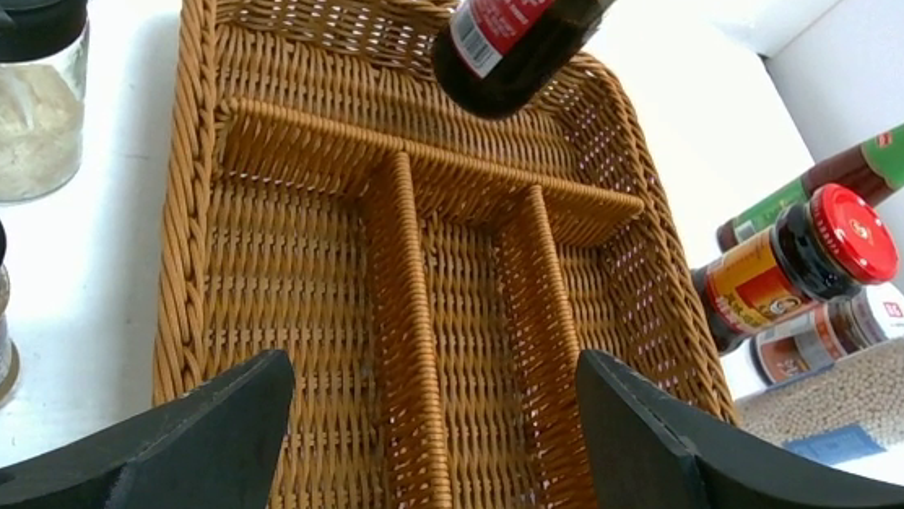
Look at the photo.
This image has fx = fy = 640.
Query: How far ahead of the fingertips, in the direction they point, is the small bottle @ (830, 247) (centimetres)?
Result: Around 16.6 centimetres.
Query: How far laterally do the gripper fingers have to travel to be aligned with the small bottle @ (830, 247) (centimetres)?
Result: Right: 22.0 centimetres.
